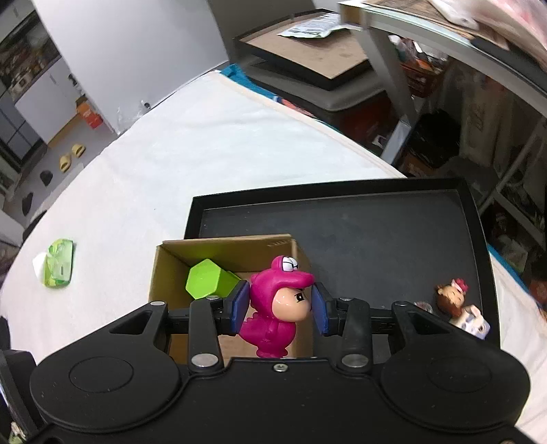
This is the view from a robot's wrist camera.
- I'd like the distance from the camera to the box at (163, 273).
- Somewhere near 254 mm.
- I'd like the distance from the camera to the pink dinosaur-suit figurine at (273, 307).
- Somewhere near 119 mm.
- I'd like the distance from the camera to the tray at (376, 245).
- Somewhere near 301 mm.
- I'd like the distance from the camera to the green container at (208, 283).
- Somewhere near 256 mm.
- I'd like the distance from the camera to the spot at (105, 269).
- Somewhere near 377 mm.
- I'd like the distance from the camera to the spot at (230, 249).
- Somewhere near 252 mm.
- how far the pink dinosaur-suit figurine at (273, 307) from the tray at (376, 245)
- Roughly 222 mm.
